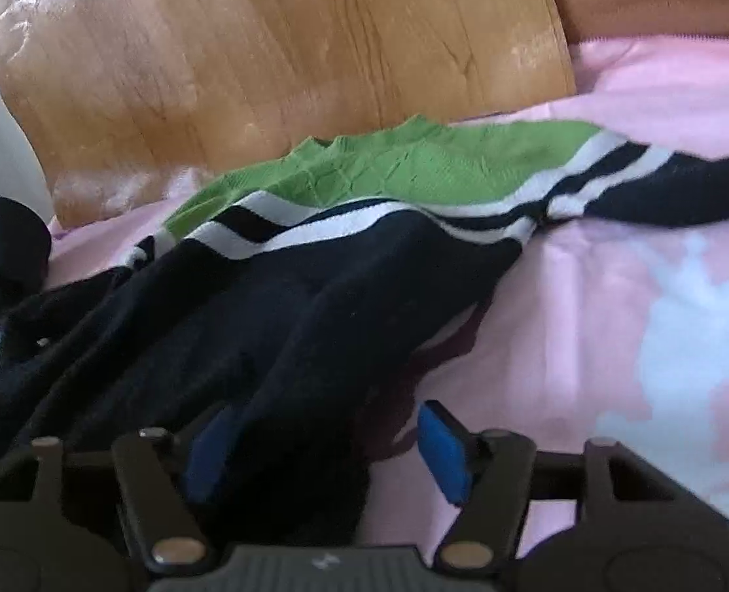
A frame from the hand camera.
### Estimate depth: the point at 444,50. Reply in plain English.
Seen from the camera, the point at 444,50 lies at a depth of 40.4 cm.

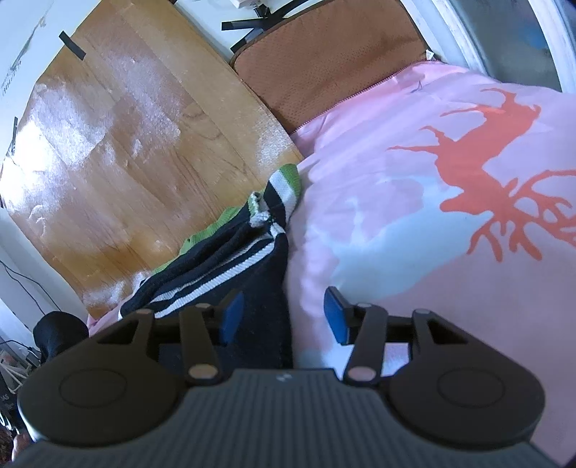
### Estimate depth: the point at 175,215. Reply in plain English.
Seen from the camera, the point at 175,215 lies at a depth of 53.3 cm.

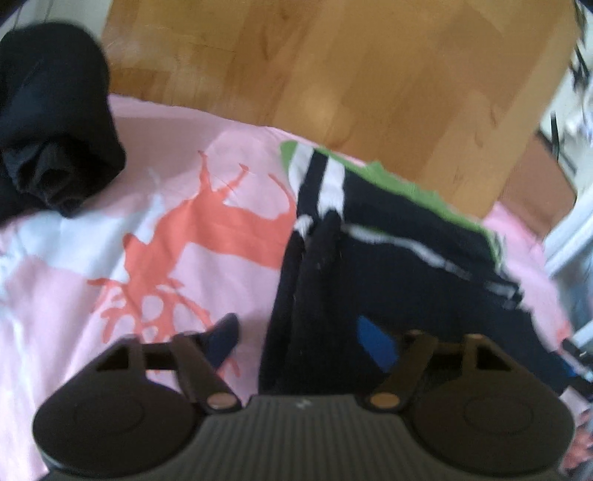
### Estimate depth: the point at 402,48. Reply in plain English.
Seen from the camera, the point at 402,48 lies at a depth of 30.3 cm.

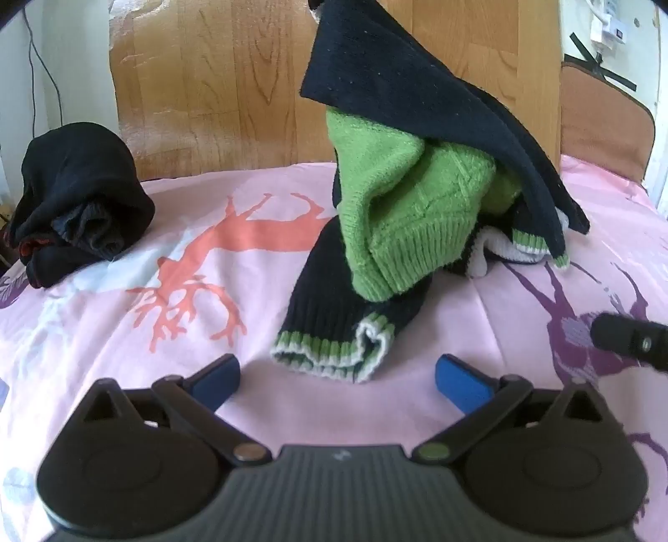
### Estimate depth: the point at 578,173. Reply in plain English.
Seen from the camera, the point at 578,173 lies at a depth of 43.9 cm.

